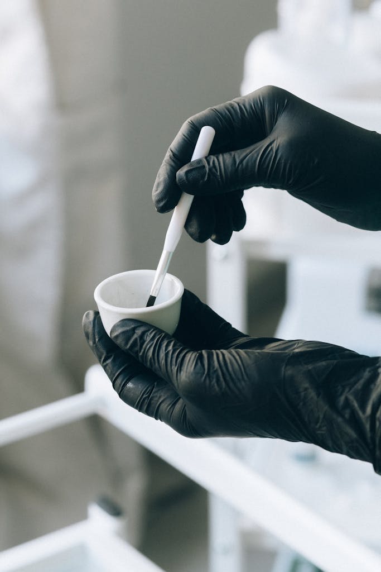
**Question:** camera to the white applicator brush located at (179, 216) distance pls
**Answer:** Estimated at 70.7 cm.

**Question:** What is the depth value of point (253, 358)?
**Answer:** Around 64.7 cm.

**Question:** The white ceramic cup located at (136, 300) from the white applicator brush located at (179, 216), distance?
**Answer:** I'd say 6.7 cm.

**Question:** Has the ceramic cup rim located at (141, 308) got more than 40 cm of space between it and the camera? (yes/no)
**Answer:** yes

